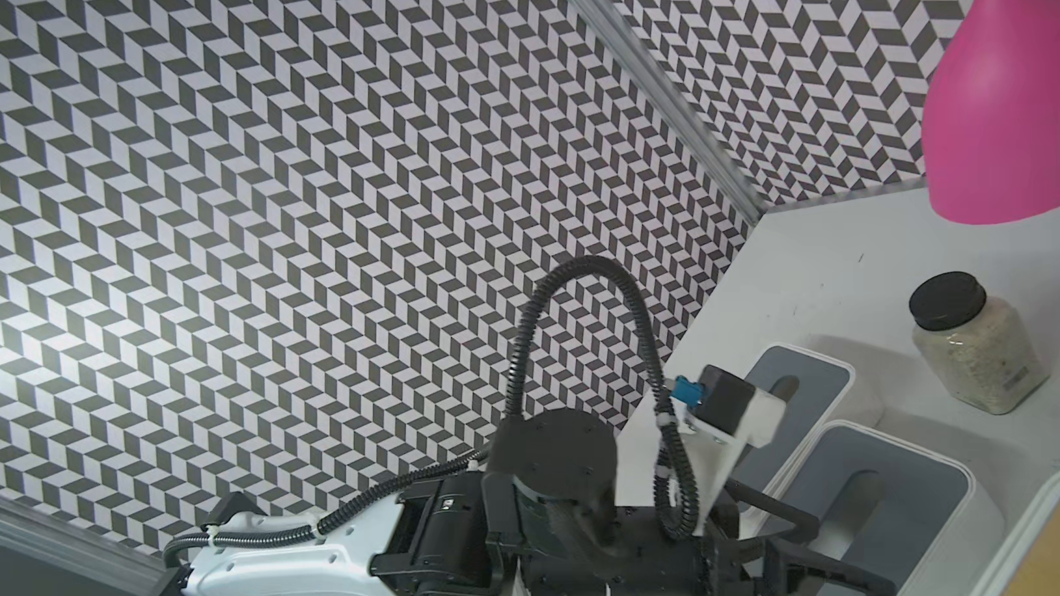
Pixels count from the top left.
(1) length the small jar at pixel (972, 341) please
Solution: Roughly 111 mm.
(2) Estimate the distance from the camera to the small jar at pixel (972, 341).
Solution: Roughly 311 mm.
